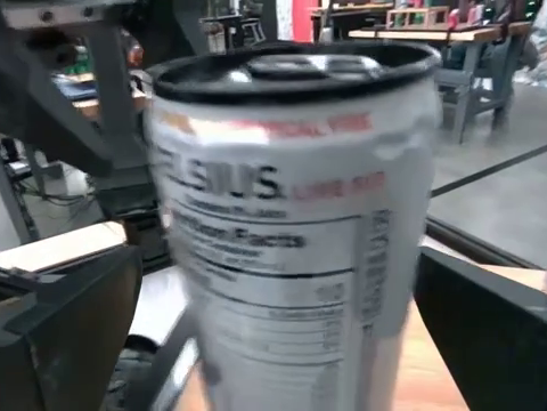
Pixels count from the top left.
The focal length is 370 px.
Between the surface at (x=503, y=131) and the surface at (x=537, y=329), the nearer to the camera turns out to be the surface at (x=537, y=329).
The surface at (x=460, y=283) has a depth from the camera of 0.09 m.
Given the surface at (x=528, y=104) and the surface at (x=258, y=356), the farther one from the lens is the surface at (x=528, y=104).
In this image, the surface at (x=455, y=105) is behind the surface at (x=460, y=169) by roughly 0.65 m.
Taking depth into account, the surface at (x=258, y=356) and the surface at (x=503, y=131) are 3.75 m apart.
